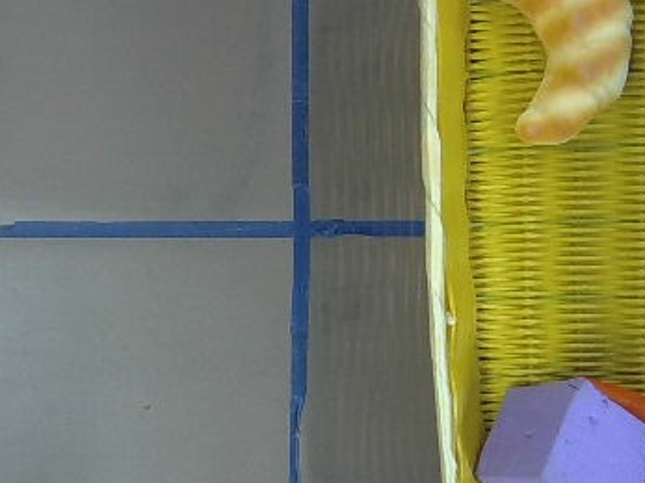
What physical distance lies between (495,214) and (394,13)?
0.13 m

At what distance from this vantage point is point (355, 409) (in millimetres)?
525

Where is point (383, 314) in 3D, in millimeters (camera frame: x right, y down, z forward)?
(36, 44, 525)

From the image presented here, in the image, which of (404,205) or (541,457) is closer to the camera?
(541,457)

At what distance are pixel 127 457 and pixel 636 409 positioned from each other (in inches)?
11.63

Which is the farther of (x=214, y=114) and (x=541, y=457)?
(x=214, y=114)

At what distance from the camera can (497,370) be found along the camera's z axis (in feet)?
1.71

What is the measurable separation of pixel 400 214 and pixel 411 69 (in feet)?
0.28

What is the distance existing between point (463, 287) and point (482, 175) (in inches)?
2.78

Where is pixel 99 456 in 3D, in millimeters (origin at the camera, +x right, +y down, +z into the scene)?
(-135, 131, 511)

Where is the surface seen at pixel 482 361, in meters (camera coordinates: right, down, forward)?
(0.093, 0.071, 0.519)

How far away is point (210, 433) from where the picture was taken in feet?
1.70

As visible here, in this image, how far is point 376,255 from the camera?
0.52 meters

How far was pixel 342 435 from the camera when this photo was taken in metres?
0.52

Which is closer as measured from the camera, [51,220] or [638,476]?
[638,476]

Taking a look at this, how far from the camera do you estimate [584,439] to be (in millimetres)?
454

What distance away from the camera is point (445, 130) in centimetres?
47.0

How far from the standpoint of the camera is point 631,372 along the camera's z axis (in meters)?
0.53

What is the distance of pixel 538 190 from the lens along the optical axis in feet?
1.72

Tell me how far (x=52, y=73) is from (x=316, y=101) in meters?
0.16

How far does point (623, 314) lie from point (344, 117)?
0.20 metres
